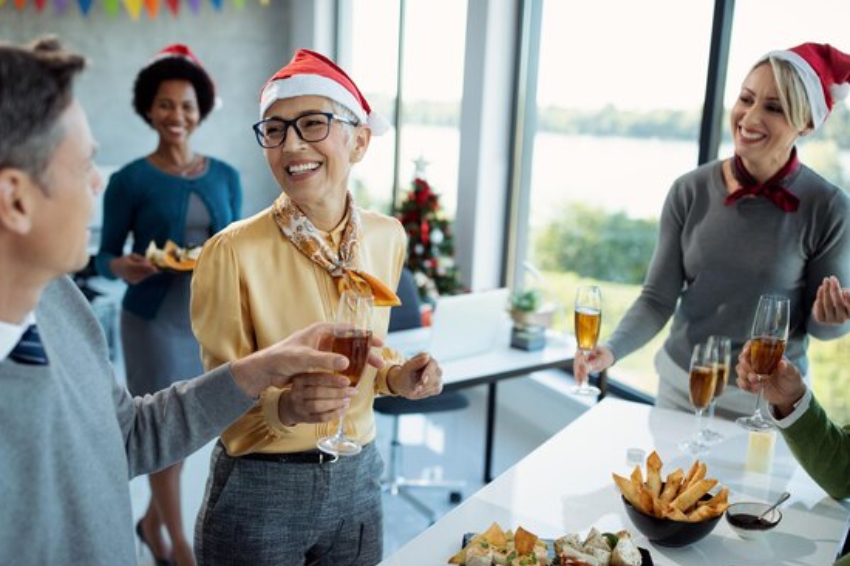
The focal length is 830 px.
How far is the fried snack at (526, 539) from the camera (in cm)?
144.8
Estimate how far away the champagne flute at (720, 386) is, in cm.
192.5
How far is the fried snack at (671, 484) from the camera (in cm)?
161.6
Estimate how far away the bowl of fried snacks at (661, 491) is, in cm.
156.9
